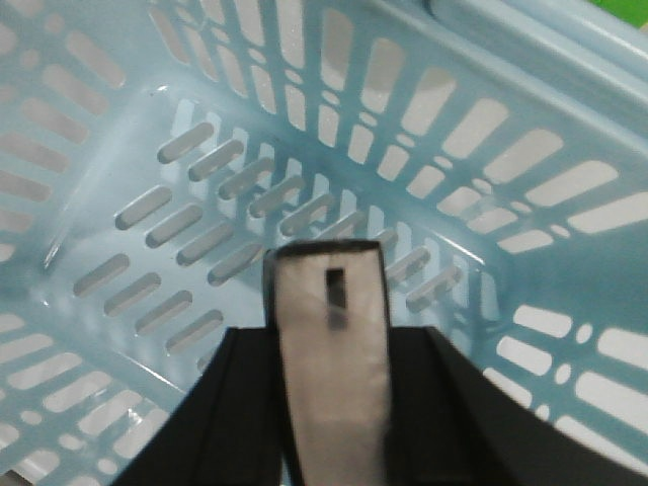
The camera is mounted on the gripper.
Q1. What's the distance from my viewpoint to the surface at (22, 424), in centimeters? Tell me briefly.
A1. The depth of the surface at (22, 424) is 21.0 centimeters.

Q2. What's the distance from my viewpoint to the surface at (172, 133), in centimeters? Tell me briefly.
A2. The depth of the surface at (172, 133) is 30.8 centimeters.

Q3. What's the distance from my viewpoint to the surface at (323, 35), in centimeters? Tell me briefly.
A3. The depth of the surface at (323, 35) is 17.6 centimeters.

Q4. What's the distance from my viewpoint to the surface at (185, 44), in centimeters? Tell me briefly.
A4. The depth of the surface at (185, 44) is 26.0 centimeters.

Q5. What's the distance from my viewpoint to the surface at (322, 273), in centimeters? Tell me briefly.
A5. The depth of the surface at (322, 273) is 9.2 centimeters.

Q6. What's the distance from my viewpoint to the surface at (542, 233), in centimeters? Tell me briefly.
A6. The depth of the surface at (542, 233) is 22.8 centimeters.

